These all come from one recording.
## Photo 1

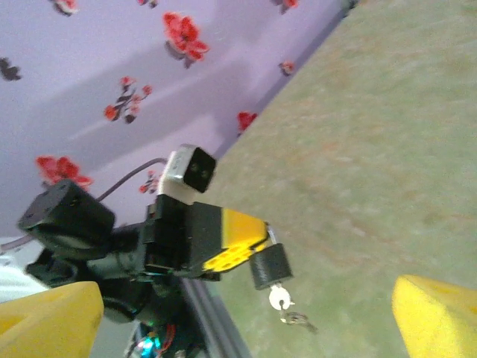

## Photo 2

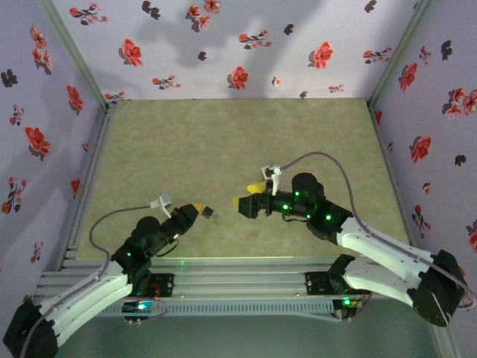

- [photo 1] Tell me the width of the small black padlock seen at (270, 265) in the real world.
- roughly 3.1 cm
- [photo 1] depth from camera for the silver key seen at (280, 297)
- roughly 22.0 cm
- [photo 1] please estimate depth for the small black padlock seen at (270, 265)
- roughly 23.0 cm
